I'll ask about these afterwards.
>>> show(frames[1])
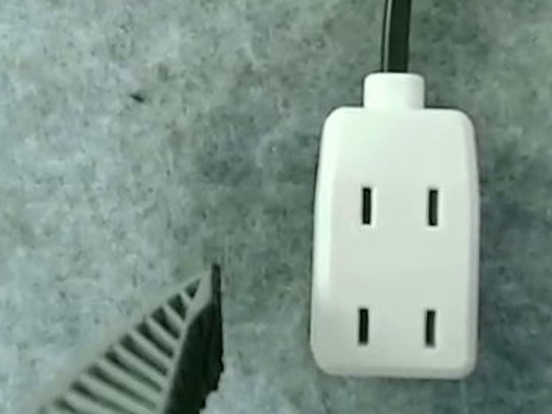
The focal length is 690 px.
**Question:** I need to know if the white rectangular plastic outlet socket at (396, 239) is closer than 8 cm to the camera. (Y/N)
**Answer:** N.

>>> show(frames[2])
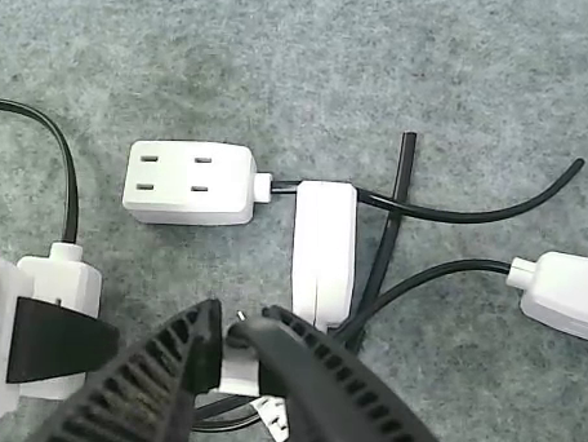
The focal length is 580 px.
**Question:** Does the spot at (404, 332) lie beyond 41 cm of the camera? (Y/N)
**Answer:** N.

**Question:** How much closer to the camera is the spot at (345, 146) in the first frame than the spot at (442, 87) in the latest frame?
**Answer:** 12.6 cm.

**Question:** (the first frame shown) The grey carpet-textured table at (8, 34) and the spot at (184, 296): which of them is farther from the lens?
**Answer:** The grey carpet-textured table at (8, 34).

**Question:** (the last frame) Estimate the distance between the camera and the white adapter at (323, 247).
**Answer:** 19.8 cm.

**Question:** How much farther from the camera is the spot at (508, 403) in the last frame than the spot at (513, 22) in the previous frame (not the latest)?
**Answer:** 6.2 cm.

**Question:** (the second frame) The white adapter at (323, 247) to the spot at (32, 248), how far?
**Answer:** 12.6 cm.

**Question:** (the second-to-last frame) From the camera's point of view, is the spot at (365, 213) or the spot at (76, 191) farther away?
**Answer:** The spot at (76, 191).

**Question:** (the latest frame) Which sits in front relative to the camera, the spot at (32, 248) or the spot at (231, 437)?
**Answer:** The spot at (231, 437).

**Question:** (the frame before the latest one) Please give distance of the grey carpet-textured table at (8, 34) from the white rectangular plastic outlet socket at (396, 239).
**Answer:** 9.3 cm.

